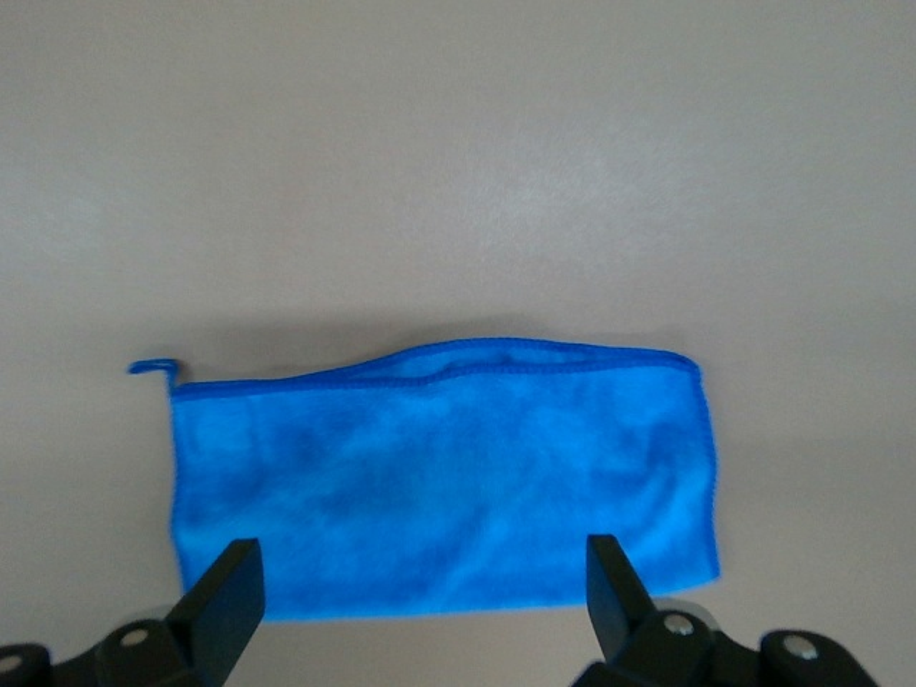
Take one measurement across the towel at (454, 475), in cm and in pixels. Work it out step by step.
Real size ≈ 29.3 cm
Edge pixels: (174, 494), (714, 459)
Apparent size = √((714 - 174)² + (494 - 459)²) = 541 px
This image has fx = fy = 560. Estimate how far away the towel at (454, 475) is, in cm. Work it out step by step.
Distance = focal length · real size / apparent size = 560 · 29.3 / 541 = 30.3 cm
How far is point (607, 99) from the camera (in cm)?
27.9
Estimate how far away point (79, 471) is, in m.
0.310
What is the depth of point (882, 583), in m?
0.311
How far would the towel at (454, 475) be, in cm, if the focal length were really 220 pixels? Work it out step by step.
Distance = focal length · real size / apparent size = 220 · 29.3 / 541 = 11.9 cm
